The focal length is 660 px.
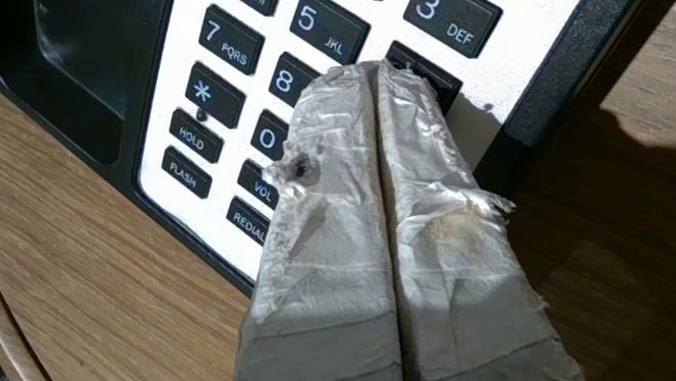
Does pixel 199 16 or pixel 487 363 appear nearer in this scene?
pixel 487 363

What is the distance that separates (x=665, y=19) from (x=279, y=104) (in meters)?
0.081

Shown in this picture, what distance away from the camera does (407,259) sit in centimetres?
8.8

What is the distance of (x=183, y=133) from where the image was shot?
0.154 metres

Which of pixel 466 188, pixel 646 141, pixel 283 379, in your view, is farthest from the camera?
pixel 646 141

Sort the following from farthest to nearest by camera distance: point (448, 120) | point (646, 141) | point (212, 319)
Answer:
point (212, 319) → point (646, 141) → point (448, 120)

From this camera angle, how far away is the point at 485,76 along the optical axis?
0.371 feet

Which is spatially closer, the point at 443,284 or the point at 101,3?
the point at 443,284

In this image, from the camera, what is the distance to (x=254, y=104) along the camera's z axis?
5.53 inches

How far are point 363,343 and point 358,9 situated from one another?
0.214 feet

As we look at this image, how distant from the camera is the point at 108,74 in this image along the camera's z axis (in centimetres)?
18.0

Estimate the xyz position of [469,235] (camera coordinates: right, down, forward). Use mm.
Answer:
(18, 6, 91)

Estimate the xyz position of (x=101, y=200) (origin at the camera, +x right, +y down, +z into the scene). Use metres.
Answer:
(-0.086, 0.004, 0.233)

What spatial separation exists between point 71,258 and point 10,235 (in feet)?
0.128

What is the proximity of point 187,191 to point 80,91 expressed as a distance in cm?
5.4

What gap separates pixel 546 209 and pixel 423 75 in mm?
59

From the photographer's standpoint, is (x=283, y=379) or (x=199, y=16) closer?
(x=283, y=379)

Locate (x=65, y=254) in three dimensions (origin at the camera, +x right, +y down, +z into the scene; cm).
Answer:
(-10.8, 2.5, 25.5)

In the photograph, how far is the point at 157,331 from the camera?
240mm

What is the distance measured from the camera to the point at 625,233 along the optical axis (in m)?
0.153

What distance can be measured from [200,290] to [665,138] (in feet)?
0.489

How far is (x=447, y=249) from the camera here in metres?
0.090

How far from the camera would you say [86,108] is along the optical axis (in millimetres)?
187
